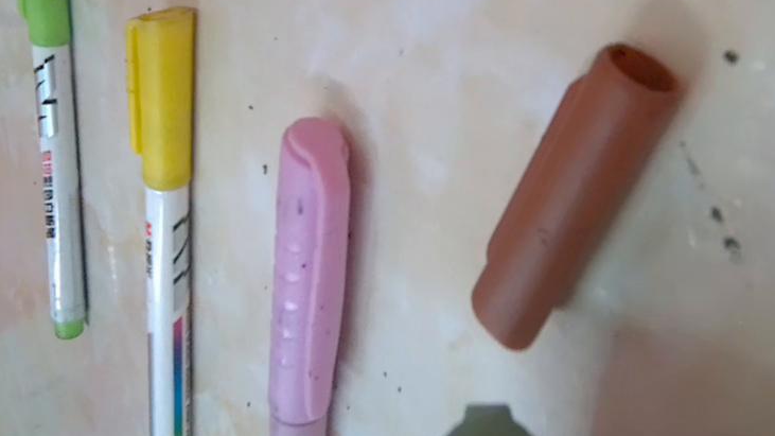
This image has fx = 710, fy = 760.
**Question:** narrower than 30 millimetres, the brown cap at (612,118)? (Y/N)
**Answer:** Y

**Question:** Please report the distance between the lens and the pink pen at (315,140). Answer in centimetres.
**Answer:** The depth of the pink pen at (315,140) is 12.7 centimetres.

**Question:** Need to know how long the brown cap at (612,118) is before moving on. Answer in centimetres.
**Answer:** At its longest, the brown cap at (612,118) measures roughly 4.2 centimetres.

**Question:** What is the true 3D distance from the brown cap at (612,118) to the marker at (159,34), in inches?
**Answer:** As the crow flies, the brown cap at (612,118) to the marker at (159,34) is 4.7 inches.

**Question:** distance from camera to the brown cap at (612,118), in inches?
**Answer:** Seen from the camera, the brown cap at (612,118) lies at a depth of 3.3 inches.

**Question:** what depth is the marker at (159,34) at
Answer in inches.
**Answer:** The marker at (159,34) sits 6.4 inches from the camera.

